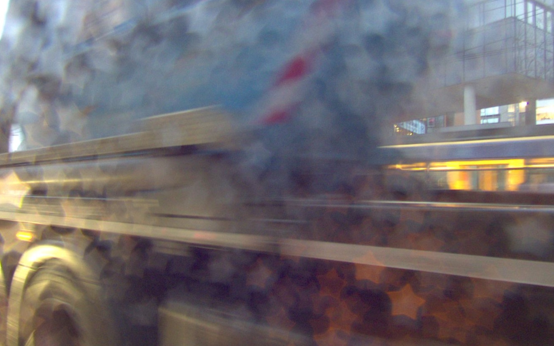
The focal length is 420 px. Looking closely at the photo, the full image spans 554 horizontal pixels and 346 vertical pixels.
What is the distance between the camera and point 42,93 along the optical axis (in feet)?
10.1

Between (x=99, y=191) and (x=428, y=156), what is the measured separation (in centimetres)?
177

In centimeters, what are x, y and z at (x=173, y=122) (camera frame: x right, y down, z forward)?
(-55, -26, 219)

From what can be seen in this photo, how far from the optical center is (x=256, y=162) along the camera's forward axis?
2.27m

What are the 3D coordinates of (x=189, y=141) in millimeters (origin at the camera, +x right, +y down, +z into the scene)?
(-394, -137, 1852)

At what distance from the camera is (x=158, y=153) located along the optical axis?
1.79 metres

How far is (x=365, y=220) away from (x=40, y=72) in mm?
2848

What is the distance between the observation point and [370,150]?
3660 millimetres

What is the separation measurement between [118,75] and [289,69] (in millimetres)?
1091

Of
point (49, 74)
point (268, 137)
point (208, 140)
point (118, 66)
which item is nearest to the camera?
point (208, 140)

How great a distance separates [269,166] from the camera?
273 cm

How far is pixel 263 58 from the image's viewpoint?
2073 millimetres

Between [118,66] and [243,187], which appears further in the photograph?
[118,66]

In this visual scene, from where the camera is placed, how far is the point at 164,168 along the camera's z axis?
192 cm

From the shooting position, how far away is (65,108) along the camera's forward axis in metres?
2.87

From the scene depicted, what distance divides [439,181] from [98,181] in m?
1.54

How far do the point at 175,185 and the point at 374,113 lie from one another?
6.63 ft

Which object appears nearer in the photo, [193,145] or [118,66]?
[193,145]

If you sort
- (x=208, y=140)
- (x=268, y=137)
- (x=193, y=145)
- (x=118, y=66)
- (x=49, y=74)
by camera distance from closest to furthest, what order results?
1. (x=193, y=145)
2. (x=208, y=140)
3. (x=268, y=137)
4. (x=118, y=66)
5. (x=49, y=74)

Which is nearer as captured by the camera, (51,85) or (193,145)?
(193,145)

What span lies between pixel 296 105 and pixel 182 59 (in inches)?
26.1

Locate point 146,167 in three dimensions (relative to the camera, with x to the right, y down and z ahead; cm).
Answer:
(-59, -2, 183)

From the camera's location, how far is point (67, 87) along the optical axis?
9.33 feet
